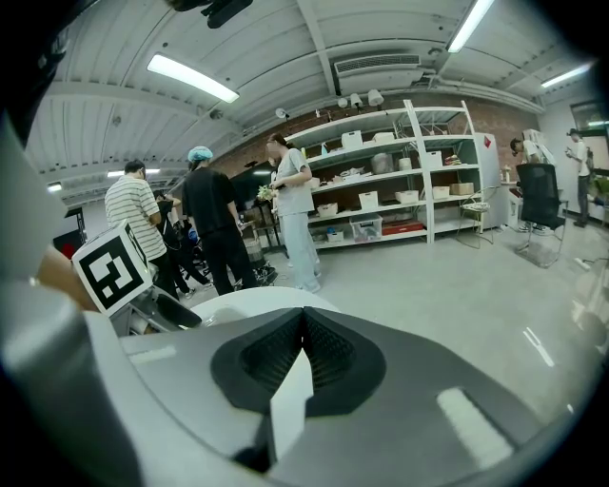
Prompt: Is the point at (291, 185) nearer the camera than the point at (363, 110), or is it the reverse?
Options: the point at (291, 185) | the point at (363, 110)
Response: the point at (291, 185)

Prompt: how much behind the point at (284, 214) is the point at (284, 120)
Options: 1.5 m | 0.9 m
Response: 0.9 m

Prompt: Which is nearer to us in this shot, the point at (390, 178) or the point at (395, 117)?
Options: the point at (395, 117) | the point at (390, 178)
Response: the point at (395, 117)

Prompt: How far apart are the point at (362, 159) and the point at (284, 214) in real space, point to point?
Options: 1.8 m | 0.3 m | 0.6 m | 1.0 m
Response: 1.8 m

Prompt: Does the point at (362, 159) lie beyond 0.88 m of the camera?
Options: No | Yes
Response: Yes

